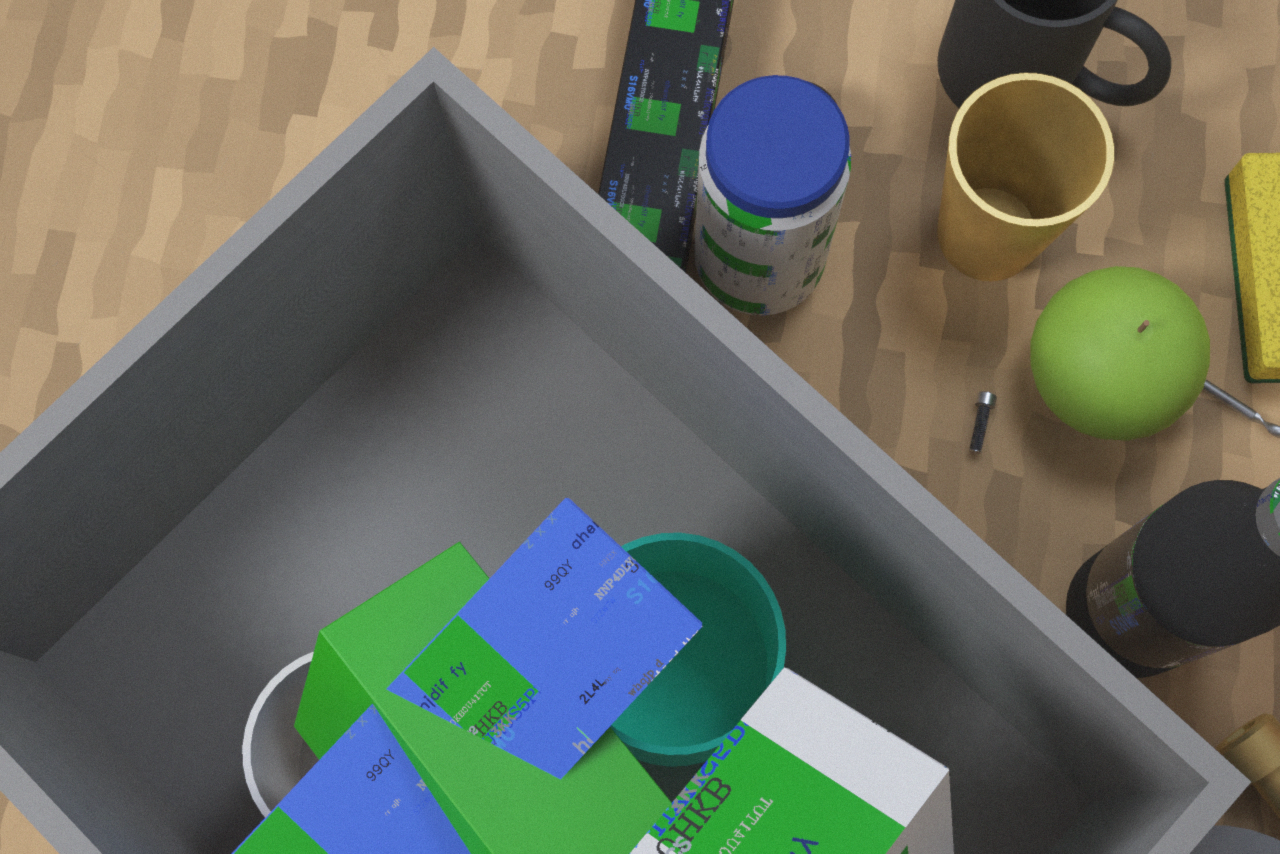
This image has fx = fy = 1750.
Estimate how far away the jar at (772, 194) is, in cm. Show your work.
Physical size ≈ 5.9 cm
Edges: (697, 191), (843, 198)
Size in the image = √((843 − 697)² + (198 − 191)²) = 146 px
Distance = focal length × physical size / size in the image = 1750 × 5.9 / 146 = 70.7 cm
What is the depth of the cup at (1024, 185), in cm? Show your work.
Physical size ≈ 6.7 cm
Edges: (956, 117), (1066, 227)
Size in the image = √((1066 − 956)² + (227 − 117)²) = 156 px
Distance = focal length × physical size / size in the image = 1750 × 6.7 / 156 = 75.2 cm
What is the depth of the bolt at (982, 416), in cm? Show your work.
Physical size ≈ 2.9 cm
Edges: (973, 453), (988, 392)
Size in the image = √((988 − 973)² + (453 − 392)²) = 63 px
Distance = focal length × physical size / size in the image = 1750 × 2.9 / 63 = 80.6 cm
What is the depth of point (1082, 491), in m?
0.800
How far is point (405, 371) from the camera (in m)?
0.815
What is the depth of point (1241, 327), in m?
0.814
